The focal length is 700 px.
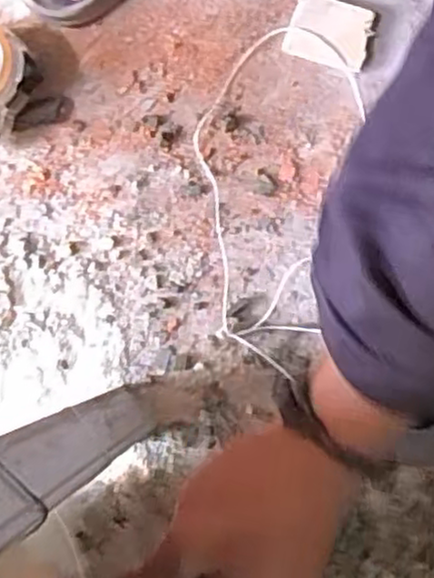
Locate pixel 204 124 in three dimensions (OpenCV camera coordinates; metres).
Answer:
(-0.008, -0.114, 0.476)

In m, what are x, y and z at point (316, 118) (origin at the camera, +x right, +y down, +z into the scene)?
(0.068, -0.118, 0.467)

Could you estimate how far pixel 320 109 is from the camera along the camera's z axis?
46.6 cm

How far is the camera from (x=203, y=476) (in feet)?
0.989

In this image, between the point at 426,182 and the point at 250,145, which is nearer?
the point at 426,182

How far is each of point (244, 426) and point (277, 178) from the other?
163 mm

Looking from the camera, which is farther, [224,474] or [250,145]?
[250,145]

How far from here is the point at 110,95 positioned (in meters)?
0.483

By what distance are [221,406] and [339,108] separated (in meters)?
0.212

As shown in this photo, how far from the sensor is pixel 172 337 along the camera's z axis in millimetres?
474

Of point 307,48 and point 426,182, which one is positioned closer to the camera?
point 426,182

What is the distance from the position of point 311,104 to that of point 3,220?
0.736 feet

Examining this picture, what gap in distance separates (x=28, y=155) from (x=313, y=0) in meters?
0.224

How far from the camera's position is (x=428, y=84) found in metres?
0.239

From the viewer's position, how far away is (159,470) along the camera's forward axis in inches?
18.50

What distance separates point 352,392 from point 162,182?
25.0 centimetres

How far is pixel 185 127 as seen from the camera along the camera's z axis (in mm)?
477

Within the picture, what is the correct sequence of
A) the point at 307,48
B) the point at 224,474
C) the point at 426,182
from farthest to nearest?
the point at 307,48
the point at 224,474
the point at 426,182

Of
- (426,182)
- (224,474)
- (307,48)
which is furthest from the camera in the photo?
(307,48)

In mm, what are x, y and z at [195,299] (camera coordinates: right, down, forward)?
(-13, 5, 472)

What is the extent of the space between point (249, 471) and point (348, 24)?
0.312 m

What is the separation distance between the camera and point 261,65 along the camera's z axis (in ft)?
1.552

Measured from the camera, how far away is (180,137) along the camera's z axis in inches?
18.77
